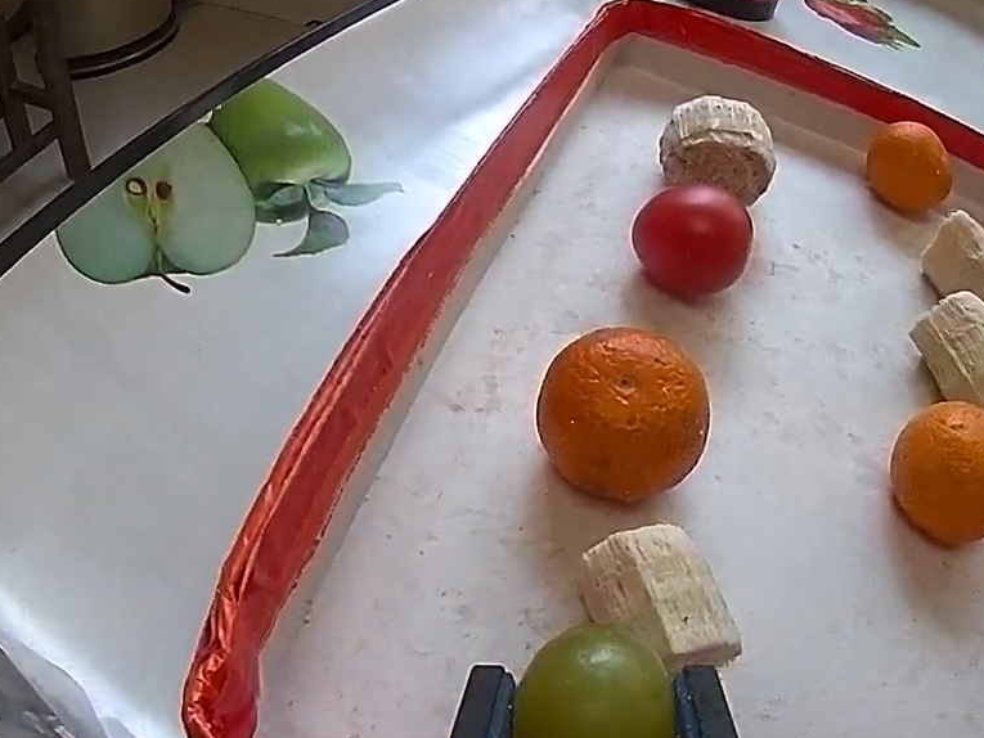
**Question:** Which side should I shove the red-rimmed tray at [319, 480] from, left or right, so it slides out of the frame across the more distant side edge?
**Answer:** left

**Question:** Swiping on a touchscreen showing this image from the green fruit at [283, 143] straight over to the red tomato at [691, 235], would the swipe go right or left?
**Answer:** right

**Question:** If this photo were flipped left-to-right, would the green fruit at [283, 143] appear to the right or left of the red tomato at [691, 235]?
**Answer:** right

